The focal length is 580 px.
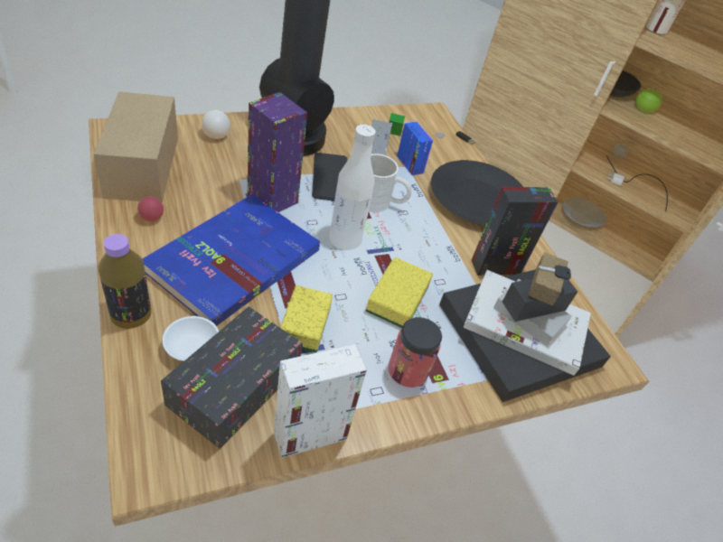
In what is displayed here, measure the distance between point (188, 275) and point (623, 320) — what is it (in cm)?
148.8

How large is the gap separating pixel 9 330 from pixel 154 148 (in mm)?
848

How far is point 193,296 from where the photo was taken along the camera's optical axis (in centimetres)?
88.9

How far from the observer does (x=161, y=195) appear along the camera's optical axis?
103.8 centimetres

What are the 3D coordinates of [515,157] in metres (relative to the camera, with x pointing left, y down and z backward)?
(-0.559, -0.412, -2.121)

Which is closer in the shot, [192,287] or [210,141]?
[192,287]

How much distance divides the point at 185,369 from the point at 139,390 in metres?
0.091

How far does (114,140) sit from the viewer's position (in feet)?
3.272

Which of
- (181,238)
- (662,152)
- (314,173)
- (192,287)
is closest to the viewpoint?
(192,287)

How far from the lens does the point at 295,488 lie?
1.353 metres

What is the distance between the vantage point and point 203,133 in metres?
1.211

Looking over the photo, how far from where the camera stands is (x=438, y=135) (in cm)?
133.9

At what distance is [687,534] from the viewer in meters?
1.424

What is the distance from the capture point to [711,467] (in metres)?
1.563

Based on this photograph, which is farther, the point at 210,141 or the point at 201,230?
the point at 210,141

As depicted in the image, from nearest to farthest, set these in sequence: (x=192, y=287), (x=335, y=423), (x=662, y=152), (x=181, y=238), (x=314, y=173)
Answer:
(x=335, y=423)
(x=192, y=287)
(x=181, y=238)
(x=314, y=173)
(x=662, y=152)

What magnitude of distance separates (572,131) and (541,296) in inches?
50.06

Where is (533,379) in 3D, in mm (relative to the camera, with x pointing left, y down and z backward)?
(-256, 162, -869)

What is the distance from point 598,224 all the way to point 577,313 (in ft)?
4.394

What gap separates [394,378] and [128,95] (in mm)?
726

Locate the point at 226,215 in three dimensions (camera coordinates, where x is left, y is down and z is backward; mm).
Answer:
(236, -97, -1021)

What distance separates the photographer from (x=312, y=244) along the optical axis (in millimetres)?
1005

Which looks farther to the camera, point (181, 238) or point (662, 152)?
point (662, 152)
